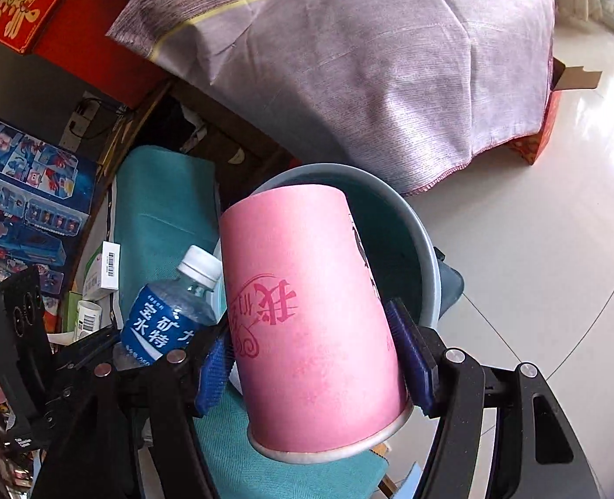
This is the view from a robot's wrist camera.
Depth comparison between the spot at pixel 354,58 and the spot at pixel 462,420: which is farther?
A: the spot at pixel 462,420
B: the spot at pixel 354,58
B

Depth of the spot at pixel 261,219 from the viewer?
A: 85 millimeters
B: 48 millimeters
A

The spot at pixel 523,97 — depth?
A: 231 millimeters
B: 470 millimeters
A

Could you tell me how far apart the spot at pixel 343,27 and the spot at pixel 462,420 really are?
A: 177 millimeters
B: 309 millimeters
B

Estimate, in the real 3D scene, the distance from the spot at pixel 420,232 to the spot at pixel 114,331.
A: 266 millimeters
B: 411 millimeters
A

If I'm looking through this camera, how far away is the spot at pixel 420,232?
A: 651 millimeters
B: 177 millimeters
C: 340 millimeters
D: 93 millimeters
B

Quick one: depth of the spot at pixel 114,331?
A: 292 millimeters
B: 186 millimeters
B

